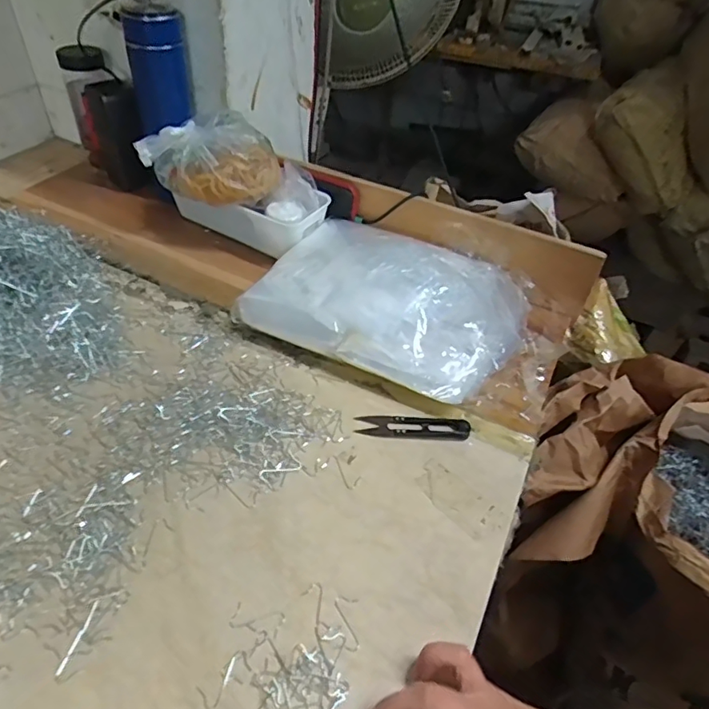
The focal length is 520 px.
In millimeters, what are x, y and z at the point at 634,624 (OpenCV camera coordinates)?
(313, 302, 583)

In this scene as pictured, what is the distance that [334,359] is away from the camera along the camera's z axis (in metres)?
0.520

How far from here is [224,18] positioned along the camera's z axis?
586mm

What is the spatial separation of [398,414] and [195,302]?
258 millimetres

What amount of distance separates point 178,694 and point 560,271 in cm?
51.1

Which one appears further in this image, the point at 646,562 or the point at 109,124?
the point at 109,124

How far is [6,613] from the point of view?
0.341 m

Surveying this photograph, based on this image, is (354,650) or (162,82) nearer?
(354,650)

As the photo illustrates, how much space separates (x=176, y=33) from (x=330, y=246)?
0.297 metres

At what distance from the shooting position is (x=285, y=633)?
34.8 centimetres

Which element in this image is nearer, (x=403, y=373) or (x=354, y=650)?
(x=354, y=650)

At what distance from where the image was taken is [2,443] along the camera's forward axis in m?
0.431

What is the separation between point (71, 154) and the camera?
30.57 inches

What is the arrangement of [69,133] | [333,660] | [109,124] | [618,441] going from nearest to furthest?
[333,660]
[618,441]
[109,124]
[69,133]

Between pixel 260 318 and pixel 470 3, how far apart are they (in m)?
1.602

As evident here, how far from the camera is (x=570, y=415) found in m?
0.552

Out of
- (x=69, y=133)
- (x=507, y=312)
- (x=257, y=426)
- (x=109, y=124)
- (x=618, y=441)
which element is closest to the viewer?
(x=257, y=426)

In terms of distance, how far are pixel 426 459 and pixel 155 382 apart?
0.262 m

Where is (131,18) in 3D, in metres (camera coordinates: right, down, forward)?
(-0.241, -0.363, 0.564)

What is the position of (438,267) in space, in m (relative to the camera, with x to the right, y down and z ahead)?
(0.089, -0.092, 0.553)

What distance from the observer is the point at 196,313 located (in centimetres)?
56.3

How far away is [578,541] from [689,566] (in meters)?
0.097

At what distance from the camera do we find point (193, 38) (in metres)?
0.612
